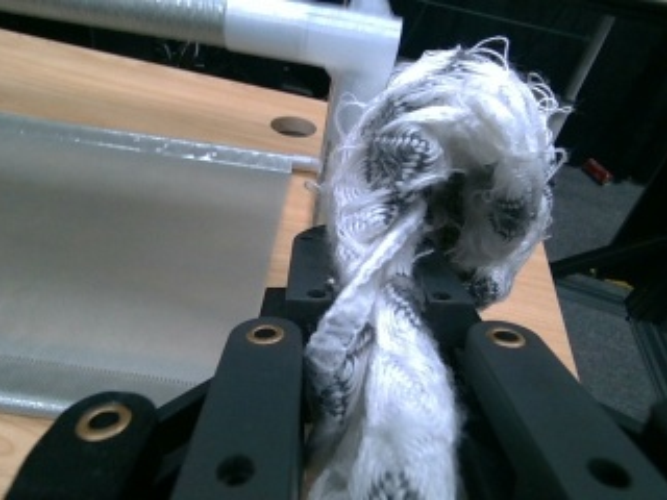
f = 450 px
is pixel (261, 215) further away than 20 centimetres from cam Yes
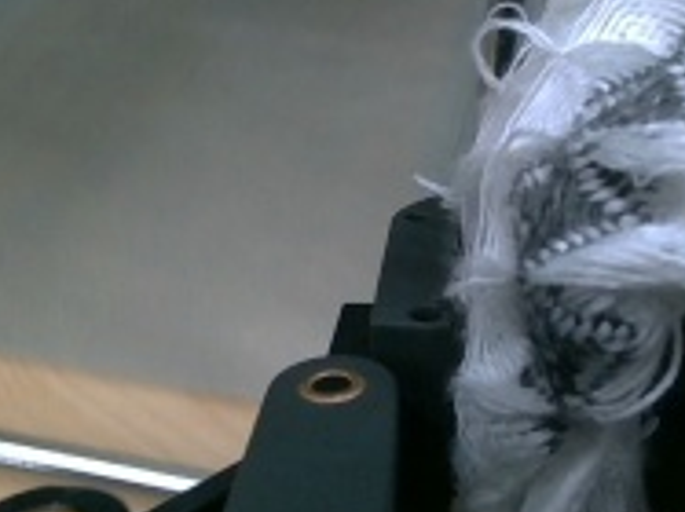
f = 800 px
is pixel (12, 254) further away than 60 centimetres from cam No
